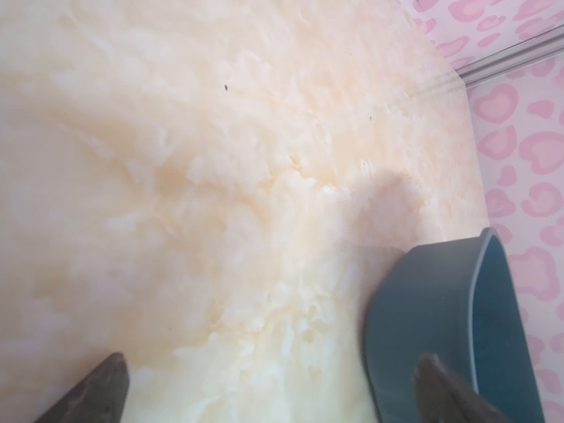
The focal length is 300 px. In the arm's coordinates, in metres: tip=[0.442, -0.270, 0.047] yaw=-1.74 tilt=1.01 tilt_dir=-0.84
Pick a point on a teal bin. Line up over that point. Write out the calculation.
Teal bin: pixel (422, 302)
Where the gripper would land: (199, 354)
Gap right in the picture: about 0.123 m
Gap up in the picture: about 0.014 m
Picture right, in the arm's axes = (cos(yaw), sin(yaw)) = (cos(-1.74), sin(-1.74)) = (-0.168, -0.986)
Picture up, in the arm's axes = (-sin(yaw), cos(yaw)) = (0.986, -0.168)
Move = gap right * picture right + gap up * picture up = 0.123 * (-0.168, -0.986) + 0.014 * (0.986, -0.168) = (-0.007, -0.124) m
Target = tip + move = (0.442, -0.270) + (-0.007, -0.124) = (0.435, -0.394) m
Length of the move = sqrt((-0.007)^2 + (-0.124)^2) = 0.124 m
Lined up to begin with (within 0.02 m)? 0.124 >= 0.02, so no
